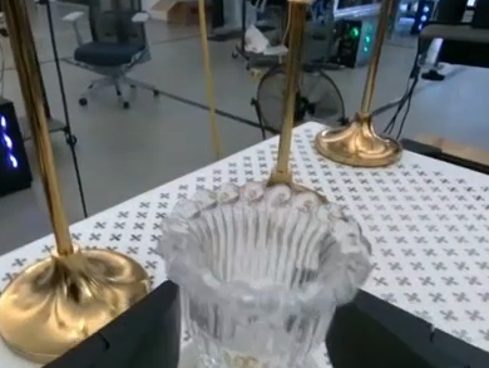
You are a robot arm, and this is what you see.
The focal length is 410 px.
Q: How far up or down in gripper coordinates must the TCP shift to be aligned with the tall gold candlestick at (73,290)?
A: down: 0.028 m
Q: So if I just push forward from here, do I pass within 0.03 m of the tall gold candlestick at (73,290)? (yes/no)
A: no
